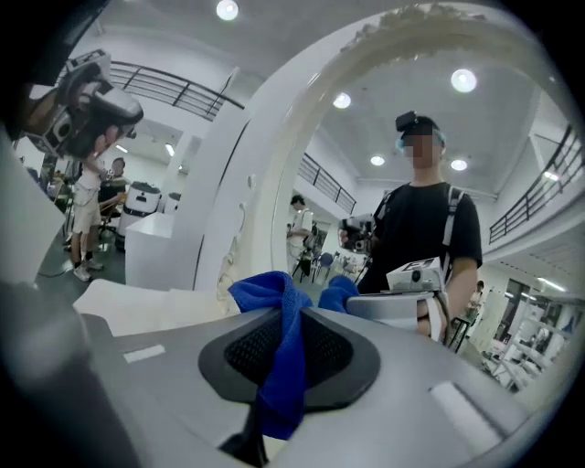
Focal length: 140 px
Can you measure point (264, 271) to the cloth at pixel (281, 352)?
5.0 inches.
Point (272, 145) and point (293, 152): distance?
1.7 inches.
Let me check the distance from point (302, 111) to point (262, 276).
12.2 inches.
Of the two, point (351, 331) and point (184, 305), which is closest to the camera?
Point (351, 331).
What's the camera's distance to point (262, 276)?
4.7 inches.
